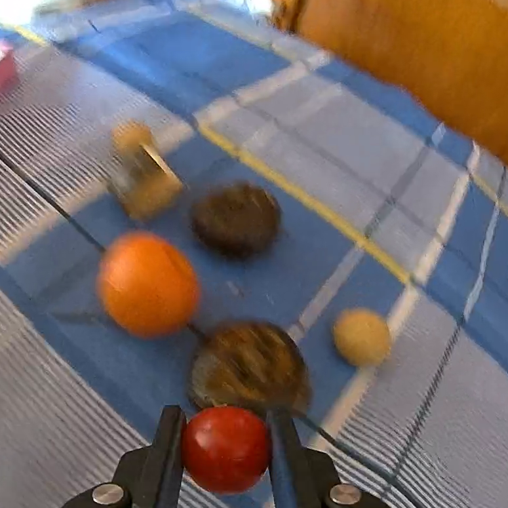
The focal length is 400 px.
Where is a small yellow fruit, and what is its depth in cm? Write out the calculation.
Pixel: (360, 337)
Edges: (356, 308), (368, 367)
Size in pixels = sqrt((368 - 356)**2 + (367 - 308)**2) = 60 px
Physical size ~ 3.0 cm
Depth = focal length * physical size / size in pixels = 400 * 3.0 / 60 = 20.0 cm
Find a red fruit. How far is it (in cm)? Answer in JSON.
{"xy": [227, 457], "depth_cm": 10.1}
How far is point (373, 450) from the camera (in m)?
0.175
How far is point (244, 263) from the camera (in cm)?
21.1
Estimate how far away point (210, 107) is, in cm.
26.4
